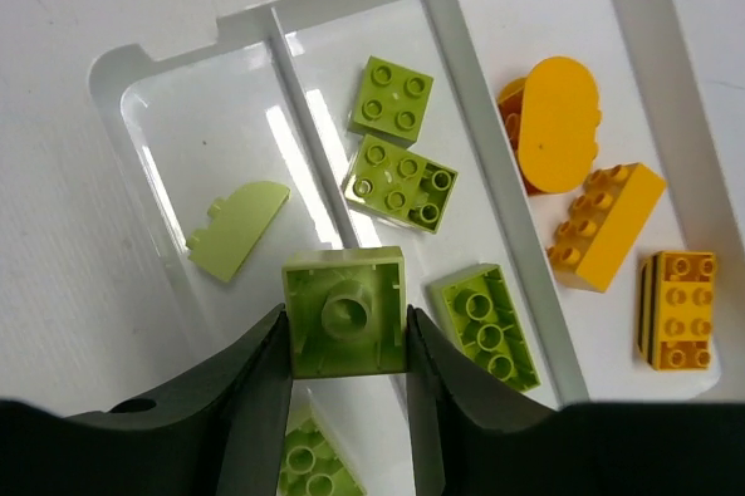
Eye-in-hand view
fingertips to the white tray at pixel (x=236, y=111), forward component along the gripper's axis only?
119 millimeters.
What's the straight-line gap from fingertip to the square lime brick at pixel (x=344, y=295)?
23 millimeters.
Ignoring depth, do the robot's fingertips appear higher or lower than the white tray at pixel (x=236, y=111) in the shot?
Lower.
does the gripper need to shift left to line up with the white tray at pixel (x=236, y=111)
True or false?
True.
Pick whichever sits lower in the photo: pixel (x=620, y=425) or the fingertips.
Pixel (x=620, y=425).
